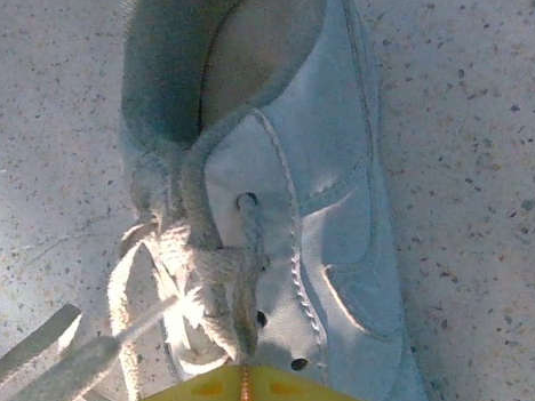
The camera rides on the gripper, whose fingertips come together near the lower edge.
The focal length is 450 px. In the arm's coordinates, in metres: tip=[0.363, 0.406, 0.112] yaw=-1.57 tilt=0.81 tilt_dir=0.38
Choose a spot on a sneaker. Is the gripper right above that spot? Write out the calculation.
Sneaker: pixel (240, 245)
Going straight down, the gripper lands at: (332, 368)
Gap right in the picture ≈ 0.003 m
Gap up in the picture ≈ 0.028 m
Picture right, in the arm's axes = (cos(yaw), sin(yaw)) = (cos(-1.57), sin(-1.57)) = (0.001, -1.000)
Picture up, in the arm's axes = (-sin(yaw), cos(yaw)) = (1.000, 0.001)
Move = gap right × picture right + gap up × picture up = 0.003 × (0.001, -1.000) + 0.028 × (1.000, 0.001) = (0.028, -0.003) m
Target = tip + move = (0.363, 0.406) + (0.028, -0.003) = (0.391, 0.403) m
Length of the move = √(0.028² + (-0.003)²) = 0.028 m
Lined up (within 0.02 m)? 0.028 ≥ 0.02, so no
